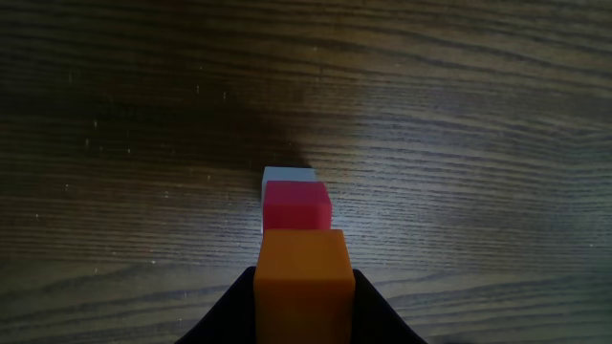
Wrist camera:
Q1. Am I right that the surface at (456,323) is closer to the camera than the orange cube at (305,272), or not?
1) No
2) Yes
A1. 1) No

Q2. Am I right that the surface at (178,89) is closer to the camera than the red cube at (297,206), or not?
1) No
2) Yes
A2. 1) No

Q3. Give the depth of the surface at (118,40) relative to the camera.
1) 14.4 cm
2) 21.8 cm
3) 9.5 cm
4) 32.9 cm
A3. 1) 14.4 cm

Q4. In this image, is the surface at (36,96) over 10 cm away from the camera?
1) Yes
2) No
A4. 1) Yes

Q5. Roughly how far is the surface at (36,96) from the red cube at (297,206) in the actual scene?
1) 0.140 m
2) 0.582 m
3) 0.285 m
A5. 1) 0.140 m

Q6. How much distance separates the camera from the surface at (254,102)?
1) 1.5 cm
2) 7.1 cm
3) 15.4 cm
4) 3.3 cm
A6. 3) 15.4 cm

